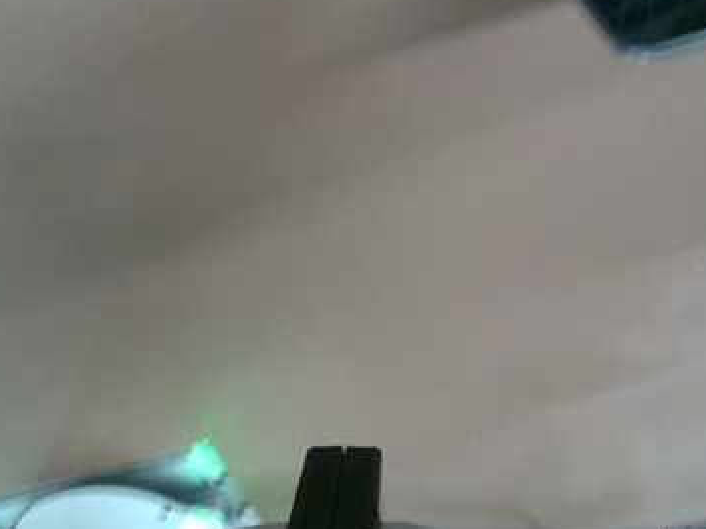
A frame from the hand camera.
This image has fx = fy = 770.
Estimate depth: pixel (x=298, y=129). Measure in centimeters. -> 42.6 centimeters
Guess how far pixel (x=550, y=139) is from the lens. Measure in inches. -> 17.1 inches
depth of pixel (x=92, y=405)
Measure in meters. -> 0.549 meters
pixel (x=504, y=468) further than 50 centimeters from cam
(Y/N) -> Y
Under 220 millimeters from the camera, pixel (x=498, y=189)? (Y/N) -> N
